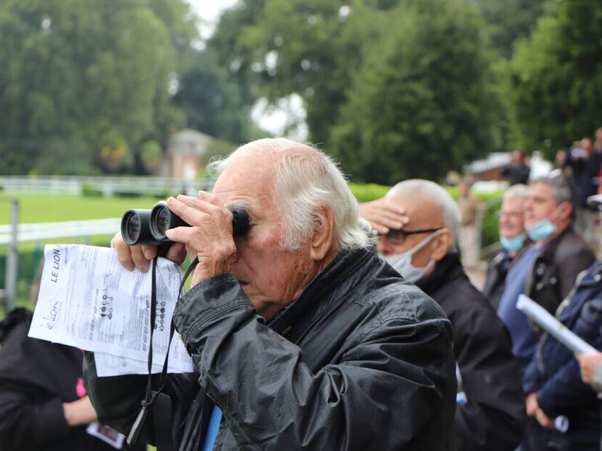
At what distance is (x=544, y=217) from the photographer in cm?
544

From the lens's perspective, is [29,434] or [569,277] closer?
[29,434]

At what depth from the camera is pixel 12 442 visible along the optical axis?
3508 millimetres

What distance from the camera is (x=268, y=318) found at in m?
2.14

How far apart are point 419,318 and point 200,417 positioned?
713 millimetres

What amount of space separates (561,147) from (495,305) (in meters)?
10.4

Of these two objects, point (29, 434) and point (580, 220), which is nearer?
point (29, 434)

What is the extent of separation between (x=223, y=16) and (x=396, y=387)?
152 ft

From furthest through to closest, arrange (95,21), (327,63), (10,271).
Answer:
1. (95,21)
2. (327,63)
3. (10,271)

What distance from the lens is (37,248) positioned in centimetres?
1022

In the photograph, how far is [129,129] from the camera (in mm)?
58028

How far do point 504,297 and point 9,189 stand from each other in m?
35.8

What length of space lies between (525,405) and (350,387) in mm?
1724

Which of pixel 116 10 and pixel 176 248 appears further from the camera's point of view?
pixel 116 10

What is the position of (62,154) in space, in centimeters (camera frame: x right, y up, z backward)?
(-1693, 504, -5559)

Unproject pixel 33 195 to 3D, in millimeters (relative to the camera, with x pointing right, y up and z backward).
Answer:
(-11709, 1309, -34284)

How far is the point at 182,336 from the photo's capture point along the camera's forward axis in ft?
6.21

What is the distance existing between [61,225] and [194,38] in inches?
2789

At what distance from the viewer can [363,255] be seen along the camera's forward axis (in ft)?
7.03

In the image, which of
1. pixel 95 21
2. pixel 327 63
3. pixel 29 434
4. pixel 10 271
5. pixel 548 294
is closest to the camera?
pixel 29 434

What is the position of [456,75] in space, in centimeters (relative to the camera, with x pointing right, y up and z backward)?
(438, 425, -2222)

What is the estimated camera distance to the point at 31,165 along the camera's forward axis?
5513 cm

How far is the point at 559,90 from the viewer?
14616 millimetres
